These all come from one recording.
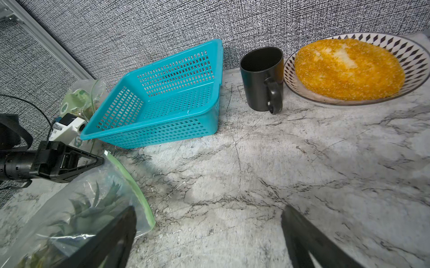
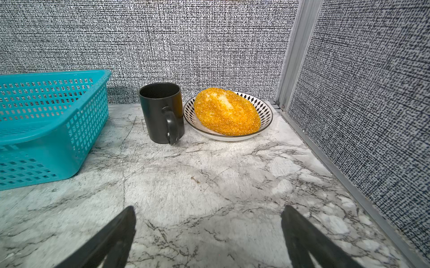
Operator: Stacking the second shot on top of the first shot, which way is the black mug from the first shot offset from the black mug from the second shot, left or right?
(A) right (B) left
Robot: (A) right
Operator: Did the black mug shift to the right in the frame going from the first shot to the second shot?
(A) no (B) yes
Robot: (A) no
